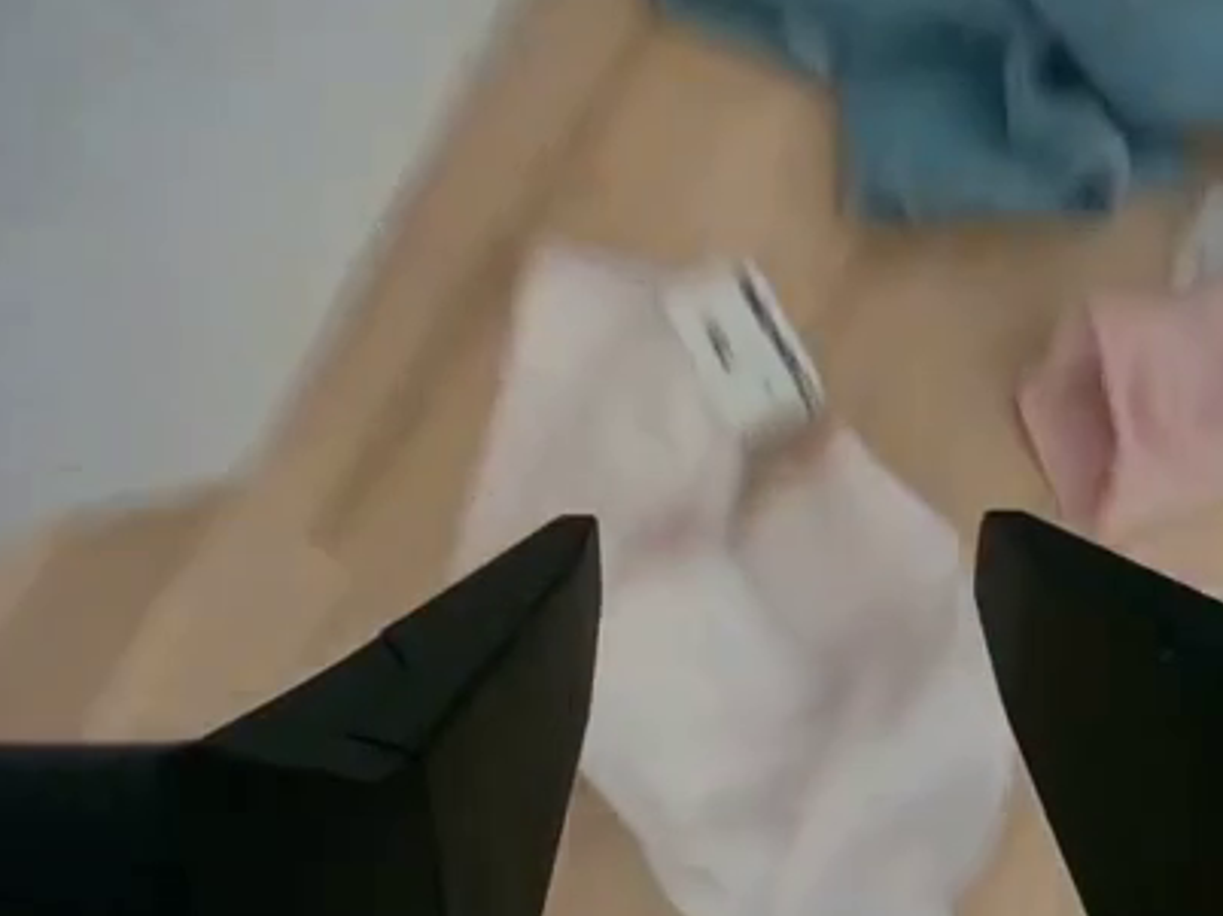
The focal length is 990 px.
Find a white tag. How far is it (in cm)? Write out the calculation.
Pixel: (731, 324)
Endpoints: (707, 275), (786, 433)
Size in the image = sqrt((786 - 707)^2 + (433 - 275)^2) = 177 px
Physical size: about 6.1 cm
Depth = focal length * physical size / size in the image = 990 * 6.1 / 177 = 34.1 cm
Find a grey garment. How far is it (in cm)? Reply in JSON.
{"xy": [1035, 4], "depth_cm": 30.9}
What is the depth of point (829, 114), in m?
0.348
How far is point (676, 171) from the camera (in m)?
0.346
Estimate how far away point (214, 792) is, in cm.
3.9
